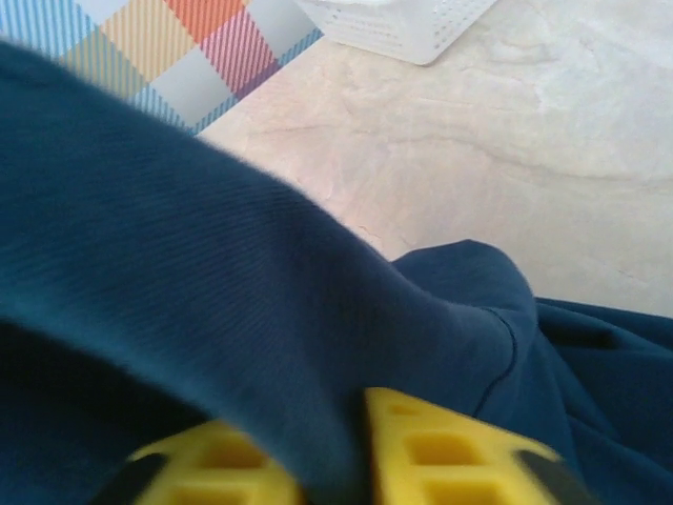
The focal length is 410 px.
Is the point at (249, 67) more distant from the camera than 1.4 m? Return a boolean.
false
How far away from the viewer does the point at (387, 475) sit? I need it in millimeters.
59 mm
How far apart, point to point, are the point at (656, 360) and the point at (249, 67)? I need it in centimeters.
61.8 cm
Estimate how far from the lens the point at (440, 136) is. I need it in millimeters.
387 mm
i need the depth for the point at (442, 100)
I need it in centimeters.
41.2 cm
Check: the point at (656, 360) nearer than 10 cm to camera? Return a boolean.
false
